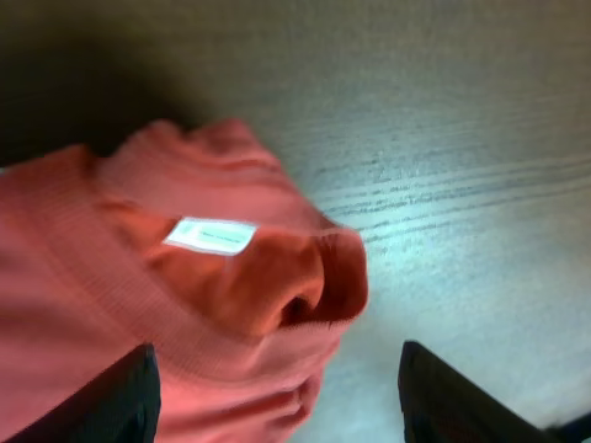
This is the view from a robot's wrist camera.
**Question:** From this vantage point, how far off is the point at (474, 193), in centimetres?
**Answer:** The depth is 25.3 centimetres.

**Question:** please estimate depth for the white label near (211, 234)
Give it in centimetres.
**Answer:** 13.6 centimetres.

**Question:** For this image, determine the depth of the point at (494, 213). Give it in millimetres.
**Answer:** It's 268 millimetres away.

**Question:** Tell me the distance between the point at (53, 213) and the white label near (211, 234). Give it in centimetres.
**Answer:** That's roughly 4.8 centimetres.

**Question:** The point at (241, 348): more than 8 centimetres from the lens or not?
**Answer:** yep

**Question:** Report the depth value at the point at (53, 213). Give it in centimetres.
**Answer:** Roughly 11.7 centimetres.

